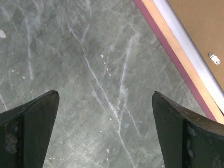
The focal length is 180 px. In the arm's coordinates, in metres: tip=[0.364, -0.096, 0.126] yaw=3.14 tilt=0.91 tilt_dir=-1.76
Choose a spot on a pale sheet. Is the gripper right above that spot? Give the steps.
Pale sheet: at (185, 38)
Where the gripper would land: (89, 84)
Error right in the picture ≈ 0.158 m
Error up in the picture ≈ 0.075 m
Picture right, in the arm's axes = (cos(yaw), sin(yaw)) = (cos(3.14), sin(3.14)) = (-1.000, 0.002)
Picture up, in the arm's axes = (-sin(yaw), cos(yaw)) = (-0.002, -1.000)
Move = error right × picture right + error up × picture up = 0.158 × (-1.000, 0.002) + 0.075 × (-0.002, -1.000) = (-0.158, -0.075) m
Goal = tip + move = (0.364, -0.096) + (-0.158, -0.075) = (0.206, -0.171) m
Length of the move = √((-0.158)² + (-0.075)²) = 0.175 m
Lined up (within 0.02 m)? 0.175 ≥ 0.02, so no
